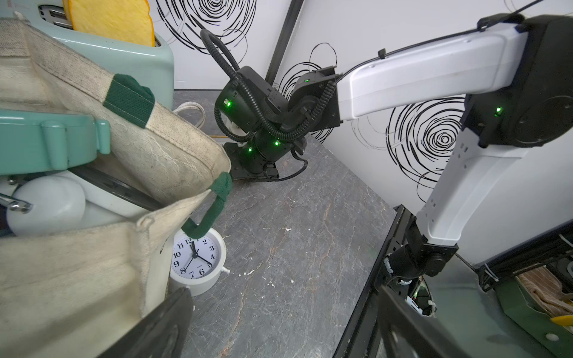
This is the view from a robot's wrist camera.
1. Would the horizontal pixel coordinate of the centre be smaller than that of the white alarm clock near (198, 259)?
No
2. Which way, left or right, would I slide the gripper in a photo edit to move it away from the white alarm clock near (198, 259)?
Right
